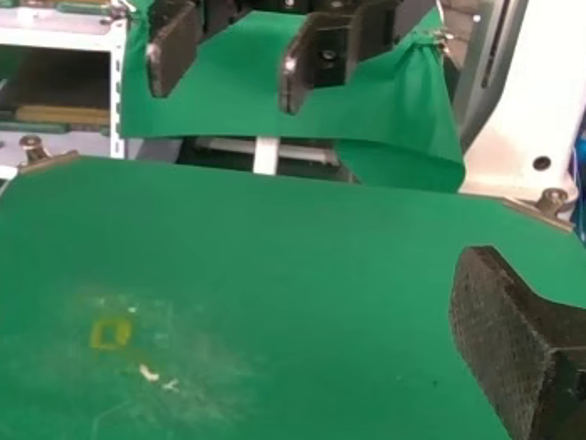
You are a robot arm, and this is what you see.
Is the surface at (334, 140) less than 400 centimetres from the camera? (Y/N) Y.
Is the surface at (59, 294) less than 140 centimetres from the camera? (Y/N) Y.
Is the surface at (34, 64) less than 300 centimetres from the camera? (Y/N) Y.
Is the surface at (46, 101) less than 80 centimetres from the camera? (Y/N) N.
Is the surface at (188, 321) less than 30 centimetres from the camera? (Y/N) N.
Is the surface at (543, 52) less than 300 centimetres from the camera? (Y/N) Y.
